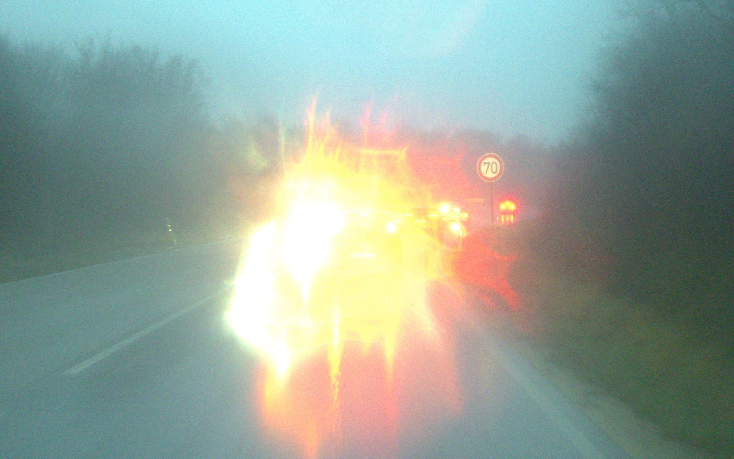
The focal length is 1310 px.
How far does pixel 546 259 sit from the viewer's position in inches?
1340

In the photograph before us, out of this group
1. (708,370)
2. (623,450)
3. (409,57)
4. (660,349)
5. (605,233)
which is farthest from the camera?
(605,233)

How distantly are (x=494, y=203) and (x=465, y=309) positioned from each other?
285 centimetres

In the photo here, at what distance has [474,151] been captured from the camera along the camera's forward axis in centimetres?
3414

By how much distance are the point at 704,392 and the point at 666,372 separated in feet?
4.96

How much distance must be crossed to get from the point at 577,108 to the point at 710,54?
3999mm

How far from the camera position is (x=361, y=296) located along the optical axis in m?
26.2

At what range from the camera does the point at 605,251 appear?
3782 cm

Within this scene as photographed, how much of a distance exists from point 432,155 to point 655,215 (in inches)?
269

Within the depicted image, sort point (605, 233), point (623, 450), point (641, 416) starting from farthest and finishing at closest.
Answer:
1. point (605, 233)
2. point (641, 416)
3. point (623, 450)

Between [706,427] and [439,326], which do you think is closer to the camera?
[706,427]

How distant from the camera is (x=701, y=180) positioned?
28283 millimetres

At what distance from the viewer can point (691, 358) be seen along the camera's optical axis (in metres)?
13.0

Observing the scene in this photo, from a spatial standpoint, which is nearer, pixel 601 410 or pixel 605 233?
pixel 601 410

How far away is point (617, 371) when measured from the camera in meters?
11.8

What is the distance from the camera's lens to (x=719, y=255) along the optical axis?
2597 cm

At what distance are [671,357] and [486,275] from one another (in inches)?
827

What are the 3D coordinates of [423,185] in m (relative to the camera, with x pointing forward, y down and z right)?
(34.37, -1.03, 1.54)

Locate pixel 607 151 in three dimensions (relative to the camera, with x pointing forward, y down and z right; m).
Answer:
(33.68, -1.87, 6.24)

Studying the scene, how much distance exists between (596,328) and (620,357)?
195 cm

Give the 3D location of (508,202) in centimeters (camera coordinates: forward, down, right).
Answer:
(3409, -56, 374)

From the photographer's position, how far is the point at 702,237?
26719mm

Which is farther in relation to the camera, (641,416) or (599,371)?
(599,371)
